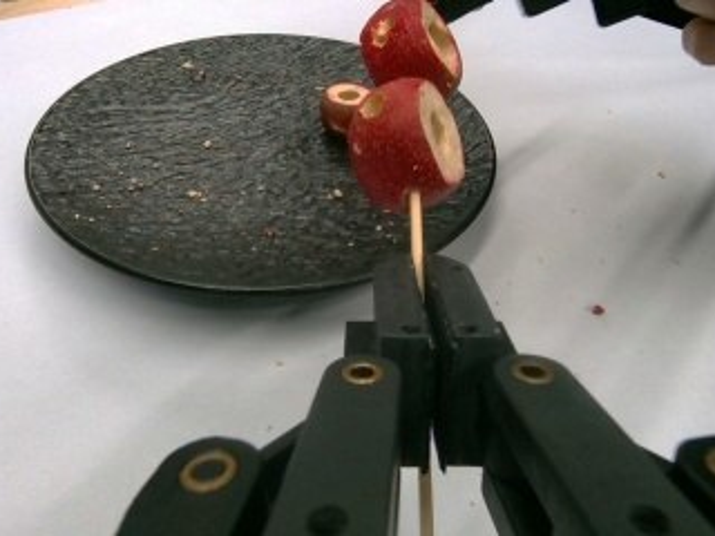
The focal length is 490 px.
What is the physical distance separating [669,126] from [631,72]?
0.076 meters

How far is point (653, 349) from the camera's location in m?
0.184

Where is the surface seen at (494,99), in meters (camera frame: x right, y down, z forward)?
(0.090, -0.110, 0.314)

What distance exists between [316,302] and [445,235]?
0.057m

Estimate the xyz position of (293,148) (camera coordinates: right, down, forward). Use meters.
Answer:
(-0.031, -0.059, 0.241)

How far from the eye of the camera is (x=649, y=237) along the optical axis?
230 mm

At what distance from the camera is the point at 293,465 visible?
5.4cm

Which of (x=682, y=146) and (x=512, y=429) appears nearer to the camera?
(x=512, y=429)

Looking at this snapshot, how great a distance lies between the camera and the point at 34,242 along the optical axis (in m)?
0.201

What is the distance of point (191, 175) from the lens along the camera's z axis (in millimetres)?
219

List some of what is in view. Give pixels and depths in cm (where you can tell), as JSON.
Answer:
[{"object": "dark round plate", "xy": [170, 168], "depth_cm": 22.0}, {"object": "thin wooden skewer", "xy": [418, 237]}]

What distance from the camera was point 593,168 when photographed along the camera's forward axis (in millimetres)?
267

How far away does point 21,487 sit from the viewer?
0.137m

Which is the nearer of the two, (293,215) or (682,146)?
(293,215)

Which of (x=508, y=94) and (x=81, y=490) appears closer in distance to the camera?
(x=81, y=490)

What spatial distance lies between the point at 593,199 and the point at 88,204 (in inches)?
9.20

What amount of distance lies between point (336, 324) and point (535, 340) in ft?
0.251

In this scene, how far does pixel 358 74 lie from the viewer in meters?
0.286
